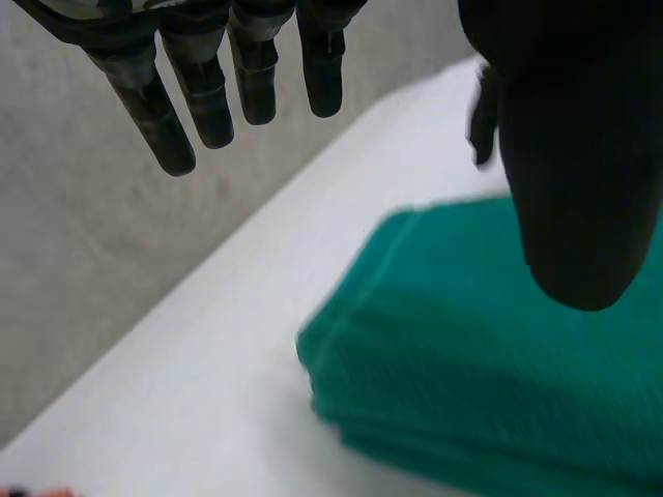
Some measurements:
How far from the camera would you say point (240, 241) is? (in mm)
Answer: 650 mm.
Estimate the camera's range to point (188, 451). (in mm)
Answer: 303 mm.
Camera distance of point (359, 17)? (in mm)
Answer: 876 mm.
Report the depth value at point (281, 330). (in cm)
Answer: 36.6 cm.
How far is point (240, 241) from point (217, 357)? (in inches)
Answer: 11.3 in.
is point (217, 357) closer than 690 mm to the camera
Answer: Yes.
